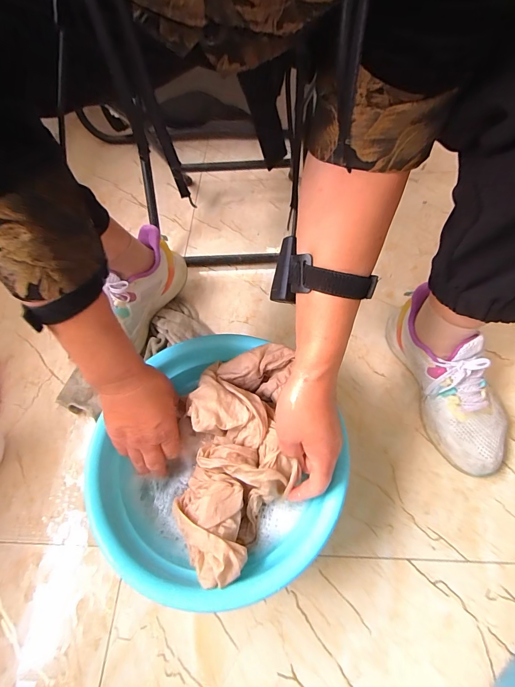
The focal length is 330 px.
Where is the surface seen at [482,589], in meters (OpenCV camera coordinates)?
(0.275, 0.301, 0.399)

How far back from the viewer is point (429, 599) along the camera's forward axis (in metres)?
0.40

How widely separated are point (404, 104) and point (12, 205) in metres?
0.27

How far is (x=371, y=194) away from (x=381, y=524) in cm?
40.7

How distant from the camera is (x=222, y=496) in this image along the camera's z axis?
0.36 meters

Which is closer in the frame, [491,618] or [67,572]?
[491,618]

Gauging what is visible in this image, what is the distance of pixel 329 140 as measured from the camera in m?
0.26

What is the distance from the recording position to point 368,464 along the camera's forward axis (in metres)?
0.47

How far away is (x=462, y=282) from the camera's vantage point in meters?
0.32

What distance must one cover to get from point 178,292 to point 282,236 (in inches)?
10.28

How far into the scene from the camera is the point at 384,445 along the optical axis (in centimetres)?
48.2

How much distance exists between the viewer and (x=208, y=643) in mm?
387

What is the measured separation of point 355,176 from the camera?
25.5 centimetres

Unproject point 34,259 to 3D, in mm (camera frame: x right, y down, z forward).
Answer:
(-171, -64, 249)

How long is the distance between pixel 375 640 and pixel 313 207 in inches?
18.97

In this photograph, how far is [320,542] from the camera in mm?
325

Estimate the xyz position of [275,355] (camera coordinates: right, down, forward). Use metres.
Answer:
(0.023, 0.015, 0.416)

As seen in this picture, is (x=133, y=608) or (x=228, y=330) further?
(x=228, y=330)

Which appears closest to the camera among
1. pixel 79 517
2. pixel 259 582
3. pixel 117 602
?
pixel 259 582

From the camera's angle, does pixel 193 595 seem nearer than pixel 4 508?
Yes

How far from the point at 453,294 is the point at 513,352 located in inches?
11.71

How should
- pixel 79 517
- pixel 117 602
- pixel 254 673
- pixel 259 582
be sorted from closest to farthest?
1. pixel 259 582
2. pixel 254 673
3. pixel 117 602
4. pixel 79 517

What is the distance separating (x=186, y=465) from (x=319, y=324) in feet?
0.88
